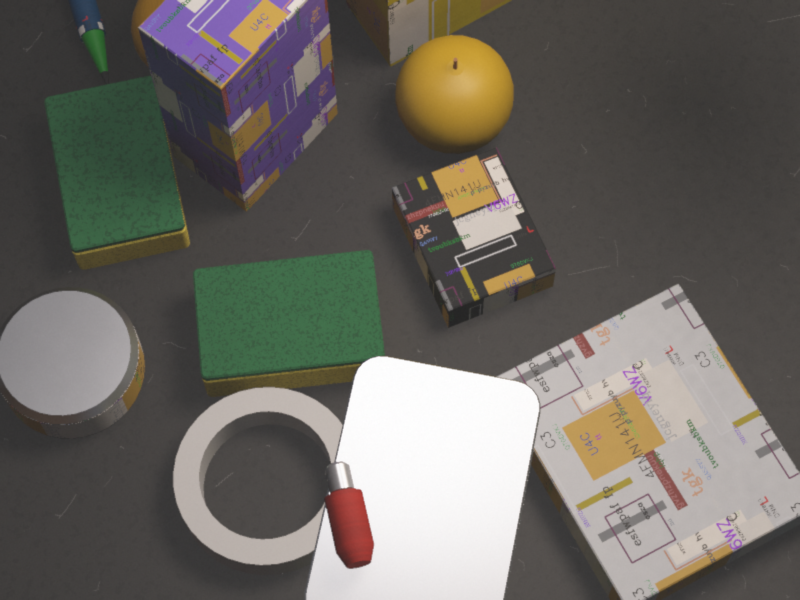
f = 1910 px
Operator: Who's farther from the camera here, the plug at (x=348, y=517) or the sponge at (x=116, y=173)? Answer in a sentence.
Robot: Of the plug at (x=348, y=517) and the sponge at (x=116, y=173), the one sitting further away is the sponge.
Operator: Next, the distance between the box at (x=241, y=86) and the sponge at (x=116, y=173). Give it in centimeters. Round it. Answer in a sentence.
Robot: distance from the box at (x=241, y=86) to the sponge at (x=116, y=173) is roughly 14 centimeters
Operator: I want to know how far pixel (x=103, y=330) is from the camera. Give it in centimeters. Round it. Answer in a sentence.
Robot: From the lens, pixel (x=103, y=330) is about 111 centimeters away.
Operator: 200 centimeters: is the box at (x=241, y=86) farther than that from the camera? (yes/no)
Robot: No
